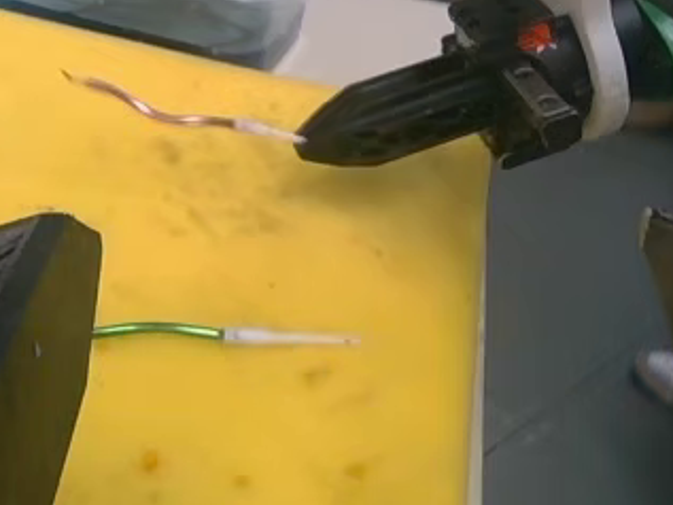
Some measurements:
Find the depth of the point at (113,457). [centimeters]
That's 22.0 centimeters.

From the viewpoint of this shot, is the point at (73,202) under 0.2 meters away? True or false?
false

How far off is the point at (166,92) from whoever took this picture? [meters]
I'd estimate 0.391 meters.

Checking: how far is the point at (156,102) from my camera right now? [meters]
It's about 0.378 meters away.

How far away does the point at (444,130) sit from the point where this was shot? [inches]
I'd estimate 13.0 inches.

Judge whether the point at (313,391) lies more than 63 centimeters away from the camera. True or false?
false

